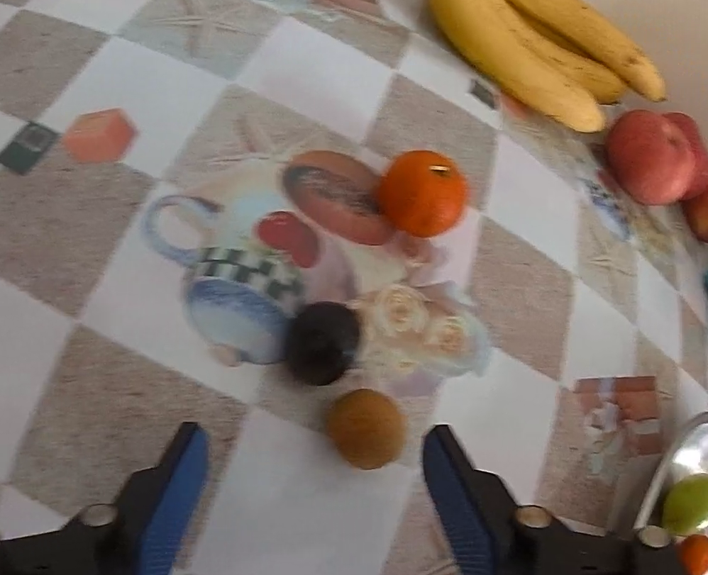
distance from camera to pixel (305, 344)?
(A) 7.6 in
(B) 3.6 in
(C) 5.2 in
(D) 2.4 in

(C)

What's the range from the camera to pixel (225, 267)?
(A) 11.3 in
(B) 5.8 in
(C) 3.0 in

(B)

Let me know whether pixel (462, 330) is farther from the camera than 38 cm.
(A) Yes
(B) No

(B)

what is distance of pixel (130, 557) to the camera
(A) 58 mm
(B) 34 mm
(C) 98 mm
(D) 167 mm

(A)

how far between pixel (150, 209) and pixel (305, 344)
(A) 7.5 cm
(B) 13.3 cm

(A)

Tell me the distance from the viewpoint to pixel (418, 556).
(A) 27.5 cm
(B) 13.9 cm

(B)

